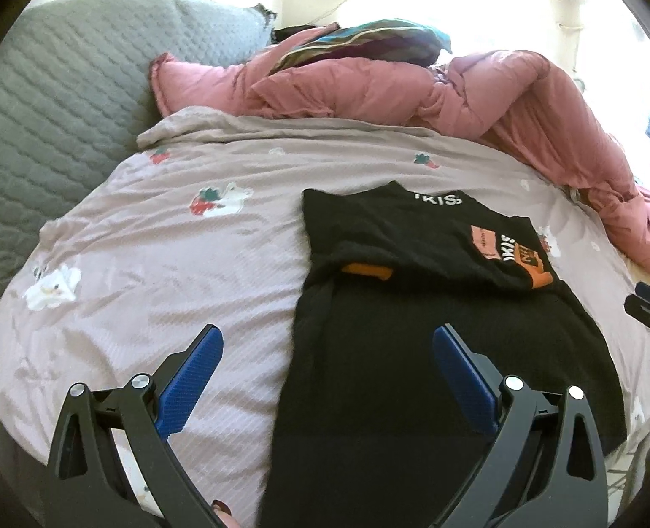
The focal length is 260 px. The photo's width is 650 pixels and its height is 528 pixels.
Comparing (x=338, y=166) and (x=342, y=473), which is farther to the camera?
(x=338, y=166)

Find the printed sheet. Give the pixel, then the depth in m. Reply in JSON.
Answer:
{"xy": [158, 262], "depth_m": 0.266}

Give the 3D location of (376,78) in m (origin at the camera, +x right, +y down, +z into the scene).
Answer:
(0.124, -0.444, 0.502)

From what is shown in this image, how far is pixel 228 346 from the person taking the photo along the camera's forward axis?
7.62 inches

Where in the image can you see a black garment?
(432, 347)

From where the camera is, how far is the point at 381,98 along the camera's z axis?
20.13 inches

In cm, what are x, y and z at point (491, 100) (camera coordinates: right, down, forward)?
(41.3, -40.1, 45.0)

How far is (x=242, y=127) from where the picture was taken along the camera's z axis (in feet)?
1.745

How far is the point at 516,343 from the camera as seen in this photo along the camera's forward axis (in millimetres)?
198

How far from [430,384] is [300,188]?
325 millimetres

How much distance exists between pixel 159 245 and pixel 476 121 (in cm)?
69.9

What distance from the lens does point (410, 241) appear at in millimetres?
289

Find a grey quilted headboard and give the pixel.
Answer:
(65, 102)

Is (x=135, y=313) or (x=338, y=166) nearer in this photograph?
(x=135, y=313)

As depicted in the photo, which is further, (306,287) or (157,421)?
(306,287)

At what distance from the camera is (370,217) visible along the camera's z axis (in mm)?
318

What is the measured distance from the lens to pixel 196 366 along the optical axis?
86 millimetres

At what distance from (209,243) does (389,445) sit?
0.281 meters

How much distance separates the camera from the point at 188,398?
0.077 m

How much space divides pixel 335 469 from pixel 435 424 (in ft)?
0.258
